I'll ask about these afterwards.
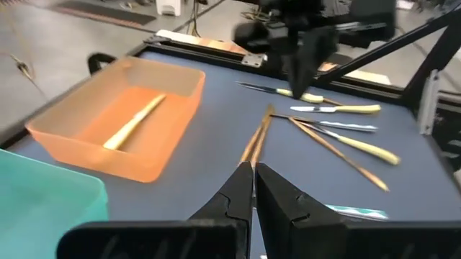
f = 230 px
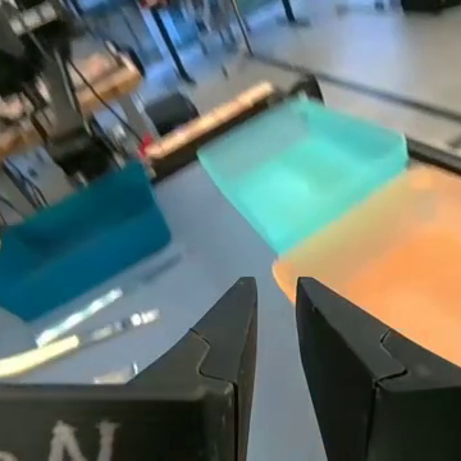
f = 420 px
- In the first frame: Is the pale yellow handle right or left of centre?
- right
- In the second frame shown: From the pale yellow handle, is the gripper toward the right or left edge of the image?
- right
